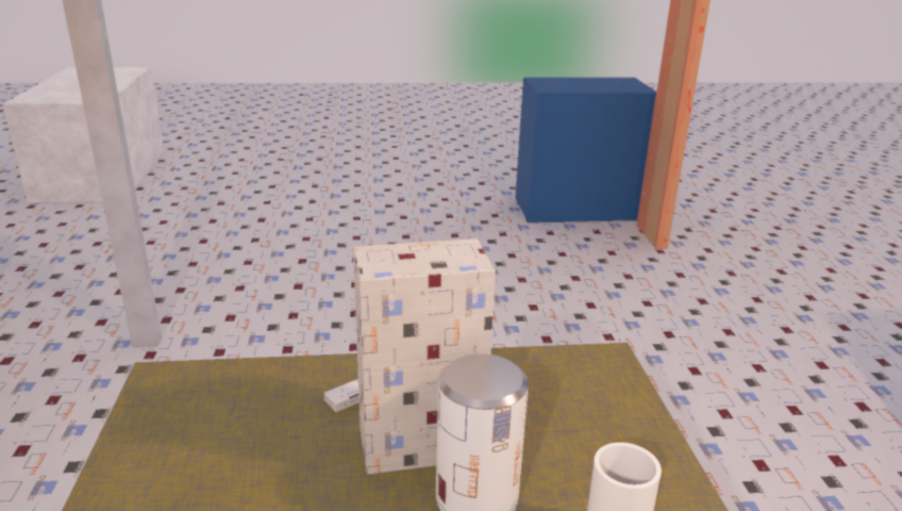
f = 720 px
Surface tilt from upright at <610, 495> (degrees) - 0 degrees
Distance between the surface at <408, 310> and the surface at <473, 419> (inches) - 4 inches
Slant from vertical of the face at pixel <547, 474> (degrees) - 90 degrees
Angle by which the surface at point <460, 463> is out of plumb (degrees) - 0 degrees
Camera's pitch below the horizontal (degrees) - 26 degrees
